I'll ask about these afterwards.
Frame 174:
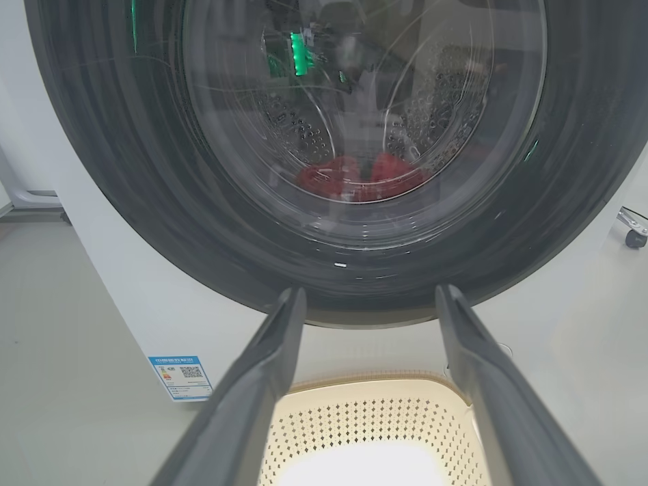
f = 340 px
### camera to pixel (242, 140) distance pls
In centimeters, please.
33.3

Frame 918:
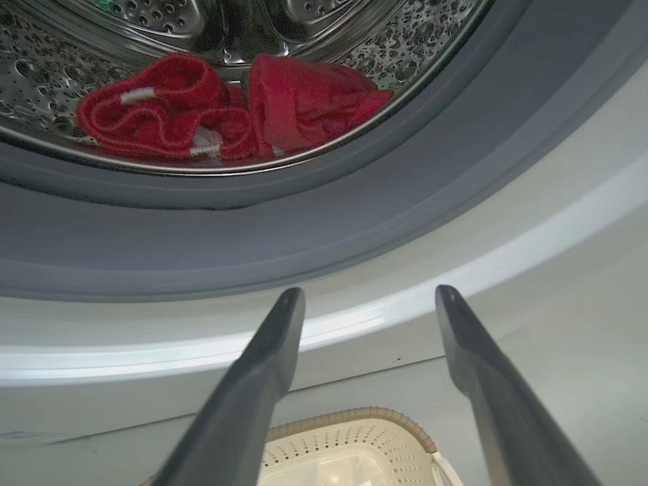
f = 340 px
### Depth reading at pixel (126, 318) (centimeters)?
18.4

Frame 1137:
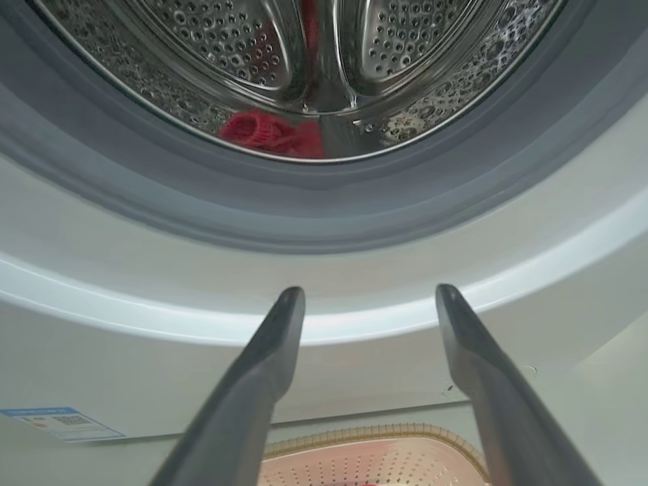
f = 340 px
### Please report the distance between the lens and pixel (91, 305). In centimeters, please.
20.4

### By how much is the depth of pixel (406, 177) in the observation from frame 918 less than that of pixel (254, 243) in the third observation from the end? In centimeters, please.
18.7

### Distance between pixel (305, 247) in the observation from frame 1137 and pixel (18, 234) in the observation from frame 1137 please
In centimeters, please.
14.2

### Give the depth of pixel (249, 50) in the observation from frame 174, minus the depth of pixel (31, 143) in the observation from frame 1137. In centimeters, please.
15.2

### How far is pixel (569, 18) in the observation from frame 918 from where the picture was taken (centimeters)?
9.2

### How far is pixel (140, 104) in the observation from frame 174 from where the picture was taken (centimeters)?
26.9

